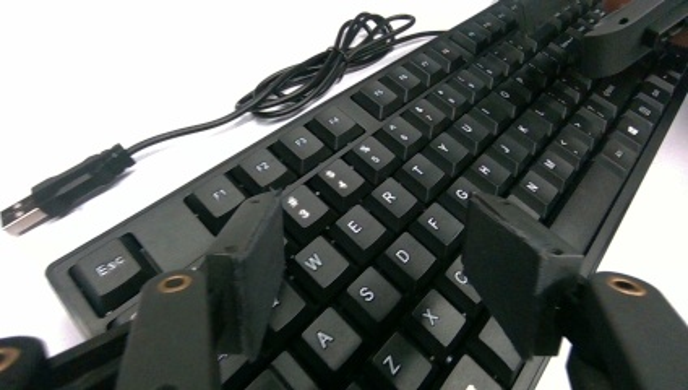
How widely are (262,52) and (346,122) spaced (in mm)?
90

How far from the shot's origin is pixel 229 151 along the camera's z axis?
0.524ft

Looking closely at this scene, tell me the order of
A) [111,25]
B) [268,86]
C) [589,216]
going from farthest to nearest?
[111,25], [268,86], [589,216]

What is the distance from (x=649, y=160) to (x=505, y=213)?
0.153 meters

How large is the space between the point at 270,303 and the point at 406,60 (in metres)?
0.151

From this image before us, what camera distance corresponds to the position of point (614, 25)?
0.542 ft

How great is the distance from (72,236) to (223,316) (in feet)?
0.320

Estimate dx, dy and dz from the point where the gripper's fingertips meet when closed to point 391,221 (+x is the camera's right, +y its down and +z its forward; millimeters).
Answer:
(8, 2, 16)

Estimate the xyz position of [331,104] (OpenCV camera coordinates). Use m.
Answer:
(-0.006, -0.041, 0.159)

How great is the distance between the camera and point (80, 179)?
0.426ft

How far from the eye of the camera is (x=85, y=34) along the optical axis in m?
0.190

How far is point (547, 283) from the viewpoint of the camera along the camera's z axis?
0.214 feet

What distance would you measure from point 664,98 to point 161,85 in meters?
0.281

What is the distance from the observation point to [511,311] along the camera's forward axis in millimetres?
75

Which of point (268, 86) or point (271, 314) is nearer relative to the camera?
point (271, 314)

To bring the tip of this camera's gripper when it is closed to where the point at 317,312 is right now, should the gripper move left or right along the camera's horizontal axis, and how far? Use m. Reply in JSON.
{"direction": "left", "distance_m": 0.018}

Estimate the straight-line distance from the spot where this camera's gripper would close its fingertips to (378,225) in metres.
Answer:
0.013

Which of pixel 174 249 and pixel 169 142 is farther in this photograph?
pixel 169 142

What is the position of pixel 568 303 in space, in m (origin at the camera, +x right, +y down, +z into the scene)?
(0.041, 0.020, 0.064)

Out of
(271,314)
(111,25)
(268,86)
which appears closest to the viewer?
(271,314)

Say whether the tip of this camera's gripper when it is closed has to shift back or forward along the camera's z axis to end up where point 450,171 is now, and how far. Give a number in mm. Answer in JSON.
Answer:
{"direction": "forward", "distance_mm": 35}

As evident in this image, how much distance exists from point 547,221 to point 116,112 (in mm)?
198

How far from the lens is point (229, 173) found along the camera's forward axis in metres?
0.132

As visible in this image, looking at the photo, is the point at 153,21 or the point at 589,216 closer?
the point at 589,216

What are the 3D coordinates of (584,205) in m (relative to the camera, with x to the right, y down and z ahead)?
(0.102, 0.004, 0.148)

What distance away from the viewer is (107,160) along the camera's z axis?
0.445ft

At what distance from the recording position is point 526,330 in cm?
7.0
